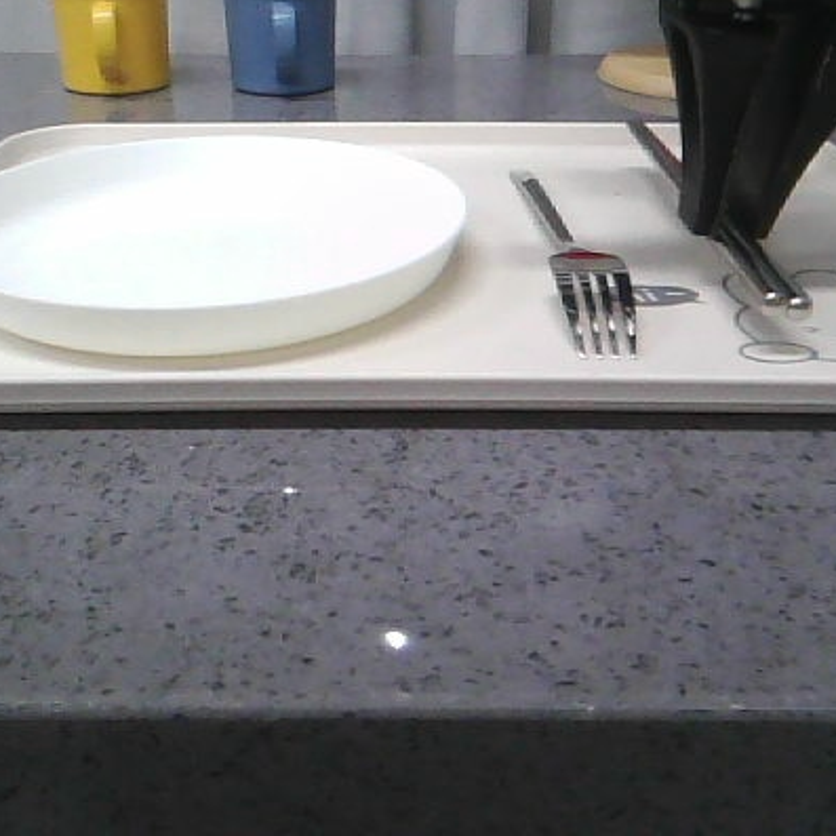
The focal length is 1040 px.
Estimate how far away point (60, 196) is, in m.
0.414
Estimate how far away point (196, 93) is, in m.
0.780
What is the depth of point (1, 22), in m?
0.766
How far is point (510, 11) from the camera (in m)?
0.757
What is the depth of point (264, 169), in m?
0.446
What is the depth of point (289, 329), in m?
0.294
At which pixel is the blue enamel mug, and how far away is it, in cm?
(283, 24), 60.0 cm
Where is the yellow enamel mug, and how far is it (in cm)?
(112, 24), 60.6 cm
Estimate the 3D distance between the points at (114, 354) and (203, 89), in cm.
52.2
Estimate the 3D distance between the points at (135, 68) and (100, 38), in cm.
3.1
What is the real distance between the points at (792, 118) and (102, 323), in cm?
21.4
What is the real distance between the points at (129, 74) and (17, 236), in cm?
27.0
